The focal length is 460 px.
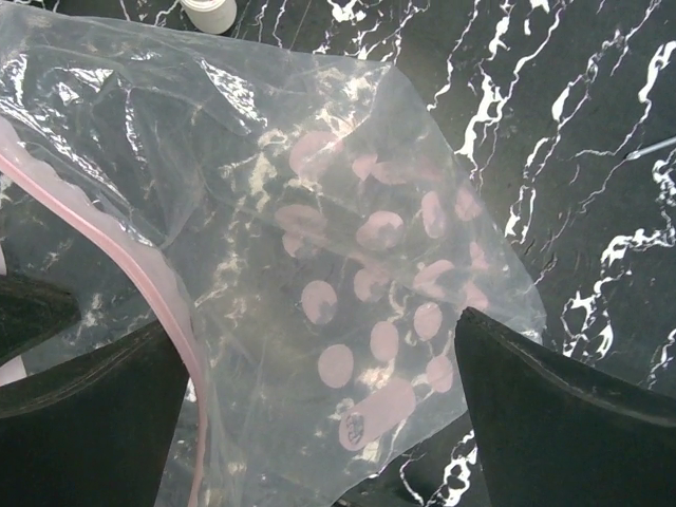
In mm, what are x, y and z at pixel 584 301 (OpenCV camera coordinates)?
(201, 39, 375)

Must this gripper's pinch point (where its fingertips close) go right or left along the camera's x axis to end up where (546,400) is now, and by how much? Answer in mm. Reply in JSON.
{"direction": "right", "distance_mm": 45}

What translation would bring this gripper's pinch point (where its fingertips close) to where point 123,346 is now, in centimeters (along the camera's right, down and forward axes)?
(-4.6, 0.1, -4.3)

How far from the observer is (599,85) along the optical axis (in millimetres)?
363

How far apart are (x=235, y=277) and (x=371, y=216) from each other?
0.372ft

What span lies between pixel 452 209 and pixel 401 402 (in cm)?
15.9

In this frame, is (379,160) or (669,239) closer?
(379,160)

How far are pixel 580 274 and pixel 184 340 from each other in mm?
340

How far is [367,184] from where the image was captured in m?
0.340

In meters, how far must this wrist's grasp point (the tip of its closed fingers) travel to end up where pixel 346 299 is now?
0.210

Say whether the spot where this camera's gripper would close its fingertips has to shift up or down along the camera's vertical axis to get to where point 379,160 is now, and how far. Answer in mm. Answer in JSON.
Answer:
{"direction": "up", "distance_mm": 90}

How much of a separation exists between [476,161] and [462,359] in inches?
9.76

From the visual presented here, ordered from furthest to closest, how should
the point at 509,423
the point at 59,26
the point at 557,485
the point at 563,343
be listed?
the point at 563,343
the point at 59,26
the point at 509,423
the point at 557,485

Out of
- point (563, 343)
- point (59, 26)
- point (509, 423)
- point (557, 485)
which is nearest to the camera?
point (557, 485)

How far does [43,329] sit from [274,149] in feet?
0.679

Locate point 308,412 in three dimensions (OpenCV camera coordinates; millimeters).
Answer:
(-23, 126, 360)

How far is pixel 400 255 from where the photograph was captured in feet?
1.155

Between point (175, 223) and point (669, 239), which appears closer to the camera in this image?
point (175, 223)

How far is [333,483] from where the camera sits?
1.206ft

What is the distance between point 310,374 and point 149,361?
26.1cm

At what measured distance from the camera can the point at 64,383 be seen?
8.4cm

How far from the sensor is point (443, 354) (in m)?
0.367

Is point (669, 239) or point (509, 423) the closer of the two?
point (509, 423)

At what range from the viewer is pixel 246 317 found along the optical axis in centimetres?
35.2

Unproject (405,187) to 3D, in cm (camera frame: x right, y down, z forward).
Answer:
(5.0, -5.0, 34.7)

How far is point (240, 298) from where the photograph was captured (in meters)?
0.350

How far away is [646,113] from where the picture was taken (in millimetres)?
368
